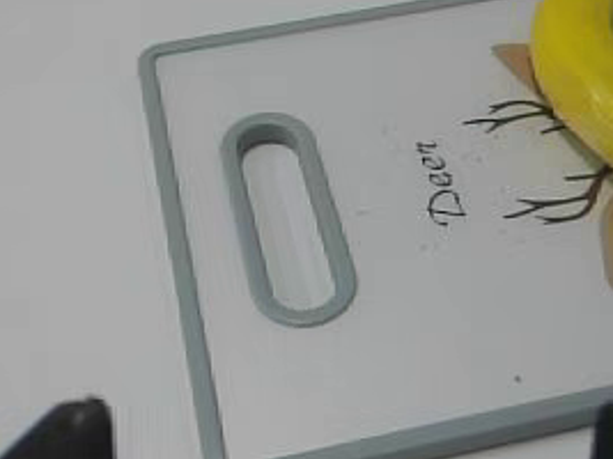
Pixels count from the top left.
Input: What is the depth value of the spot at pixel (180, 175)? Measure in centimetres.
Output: approx. 47.1 cm
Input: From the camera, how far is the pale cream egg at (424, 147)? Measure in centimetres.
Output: I can't spot any pale cream egg.
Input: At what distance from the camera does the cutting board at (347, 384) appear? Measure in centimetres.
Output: approx. 40.3 cm
